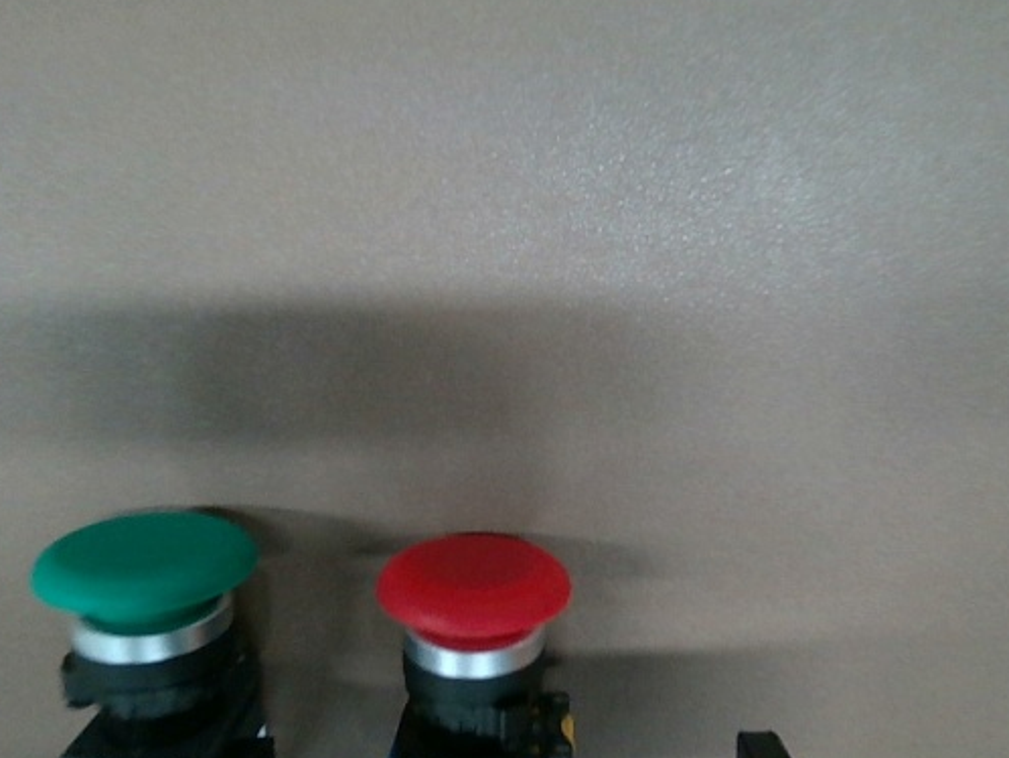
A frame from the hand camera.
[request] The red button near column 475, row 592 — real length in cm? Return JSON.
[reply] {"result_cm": 3.9}
